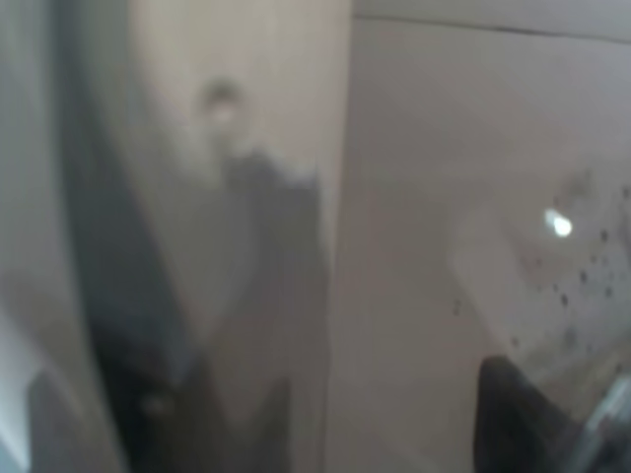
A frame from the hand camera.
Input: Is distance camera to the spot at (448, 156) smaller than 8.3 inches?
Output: No
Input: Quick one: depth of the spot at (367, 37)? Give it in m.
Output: 0.443 meters
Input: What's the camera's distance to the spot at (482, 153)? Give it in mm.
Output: 446 millimeters
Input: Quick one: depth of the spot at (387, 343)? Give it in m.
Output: 0.418 meters
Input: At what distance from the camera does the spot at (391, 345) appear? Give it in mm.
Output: 418 millimeters
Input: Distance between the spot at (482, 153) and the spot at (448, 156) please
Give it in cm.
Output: 2.6 centimeters
